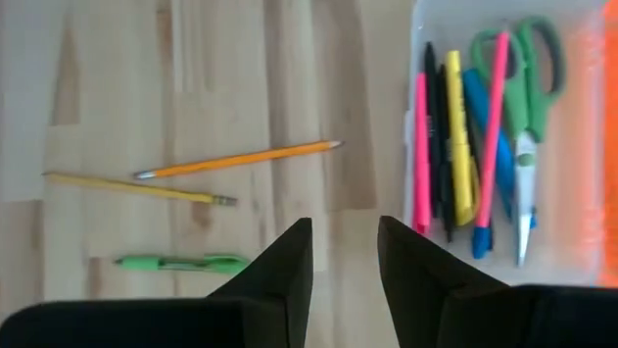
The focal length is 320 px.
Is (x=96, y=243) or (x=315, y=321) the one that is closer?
(x=315, y=321)

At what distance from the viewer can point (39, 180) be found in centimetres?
30.1

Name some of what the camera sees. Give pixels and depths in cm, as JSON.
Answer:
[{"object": "green-handled scissors", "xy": [526, 125], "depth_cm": 23.6}]

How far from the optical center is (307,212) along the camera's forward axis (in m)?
0.27

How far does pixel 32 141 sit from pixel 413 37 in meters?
0.36

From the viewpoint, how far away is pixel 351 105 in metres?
0.27

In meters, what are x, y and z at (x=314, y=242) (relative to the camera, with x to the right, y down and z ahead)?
(0.005, 0.058, 0.267)

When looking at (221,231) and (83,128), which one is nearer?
(221,231)

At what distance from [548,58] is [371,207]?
187 mm

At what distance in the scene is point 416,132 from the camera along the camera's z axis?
25.5cm

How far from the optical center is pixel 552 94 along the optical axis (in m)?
0.24

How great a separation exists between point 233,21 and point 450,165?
229 mm

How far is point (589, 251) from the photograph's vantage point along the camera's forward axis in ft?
0.73

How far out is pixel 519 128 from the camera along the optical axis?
236 millimetres

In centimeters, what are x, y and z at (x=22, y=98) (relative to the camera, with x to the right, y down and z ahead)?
(-27.9, -7.3, 31.0)

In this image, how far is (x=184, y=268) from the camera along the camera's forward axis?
0.905ft

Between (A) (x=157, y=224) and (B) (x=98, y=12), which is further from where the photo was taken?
(B) (x=98, y=12)

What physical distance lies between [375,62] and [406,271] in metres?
0.23
